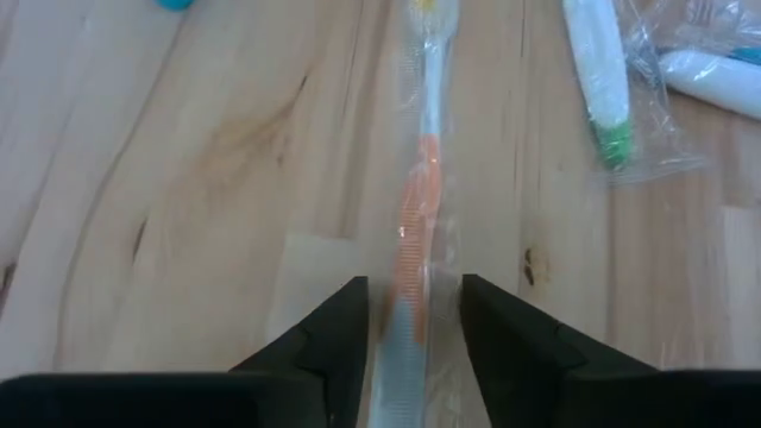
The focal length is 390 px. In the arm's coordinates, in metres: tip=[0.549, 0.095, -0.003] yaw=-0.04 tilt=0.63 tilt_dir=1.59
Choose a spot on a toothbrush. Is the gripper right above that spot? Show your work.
Toothbrush: at (603, 46)
Where the gripper would land: (417, 286)
Gap right in the picture ≈ 0.062 m
Gap up in the picture ≈ 0.076 m
Picture right, in the arm's axes = (cos(yaw), sin(yaw)) = (cos(-0.04), sin(-0.04)) = (0.999, -0.040)
Picture up, in the arm's axes = (-sin(yaw), cos(yaw)) = (0.040, 0.999)
Move = gap right · picture right + gap up · picture up = 0.062 · (0.999, -0.040) + 0.076 · (0.040, 0.999) = (0.065, 0.073) m
Goal = tip + move = (0.549, 0.095) + (0.065, 0.073) = (0.614, 0.168) m
Length of the move = √(0.065² + 0.073²) = 0.098 m
Lined up (within 0.02 m)? 0.098 ≥ 0.02, so no
